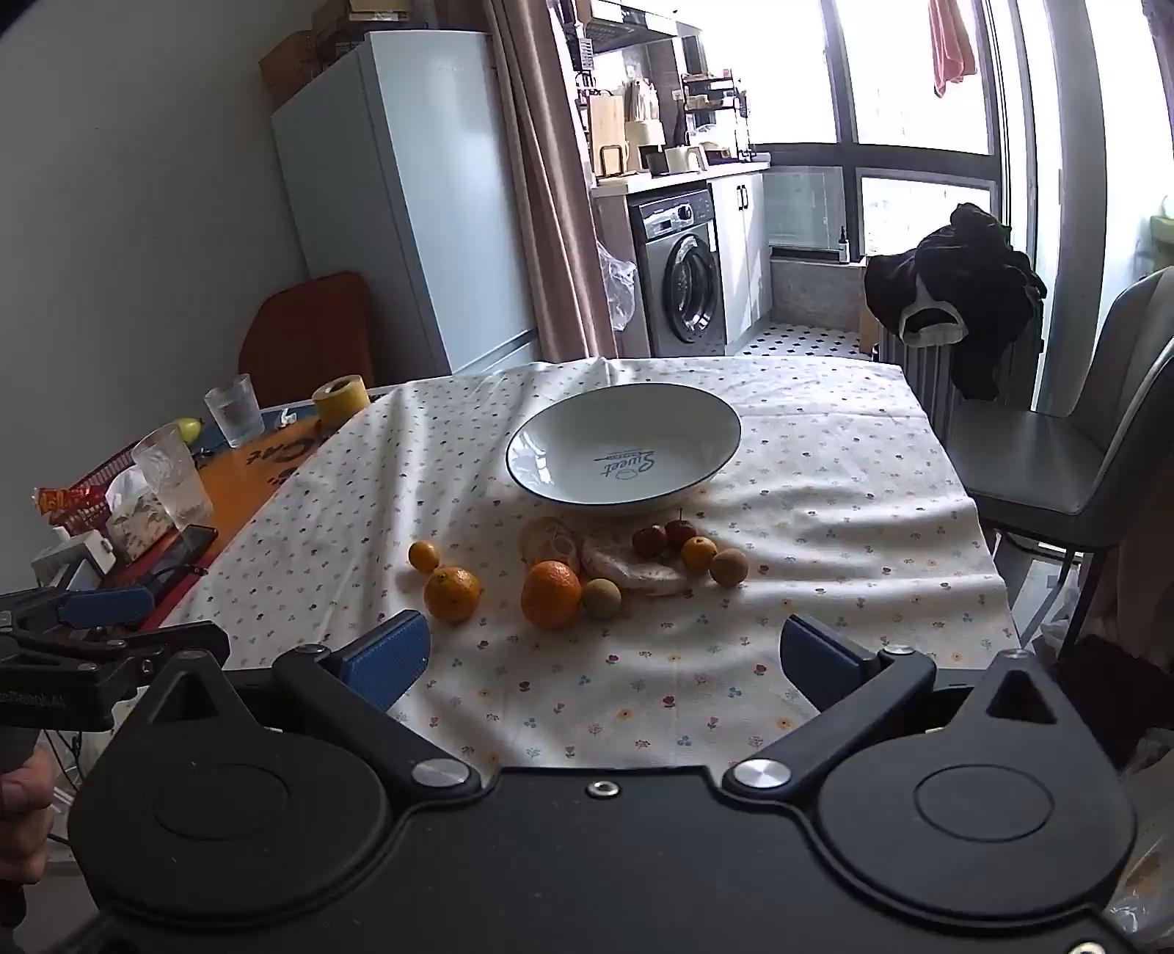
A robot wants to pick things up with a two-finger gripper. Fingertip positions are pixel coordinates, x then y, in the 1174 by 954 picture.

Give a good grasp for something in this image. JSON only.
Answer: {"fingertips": [[414, 624], [501, 594]]}

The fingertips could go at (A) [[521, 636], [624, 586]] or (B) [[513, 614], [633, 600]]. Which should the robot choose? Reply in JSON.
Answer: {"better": "B", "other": "blocked"}

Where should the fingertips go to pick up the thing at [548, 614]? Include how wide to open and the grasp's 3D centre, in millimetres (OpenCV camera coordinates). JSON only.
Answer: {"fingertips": [[514, 604], [635, 610]], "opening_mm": 83, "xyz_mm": [-19, 81, 352]}

